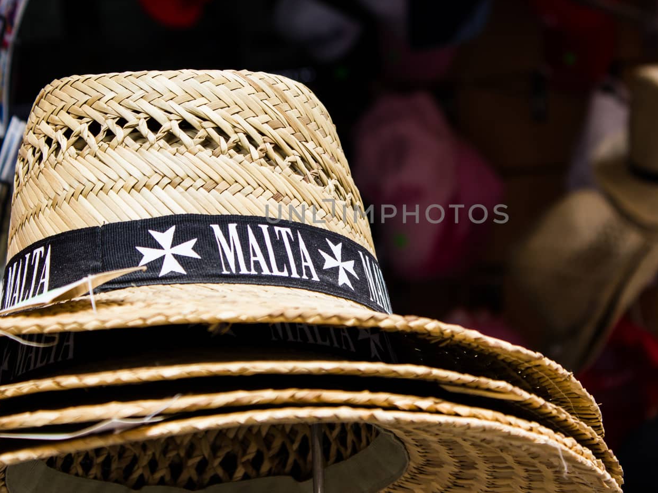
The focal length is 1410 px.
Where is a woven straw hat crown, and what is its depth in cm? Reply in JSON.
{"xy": [178, 153], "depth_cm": 67.0}
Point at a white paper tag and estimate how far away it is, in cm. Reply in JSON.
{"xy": [67, 291], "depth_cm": 58.7}
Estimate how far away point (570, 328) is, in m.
1.439
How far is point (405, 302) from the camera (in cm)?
170.4
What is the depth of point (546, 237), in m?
1.477
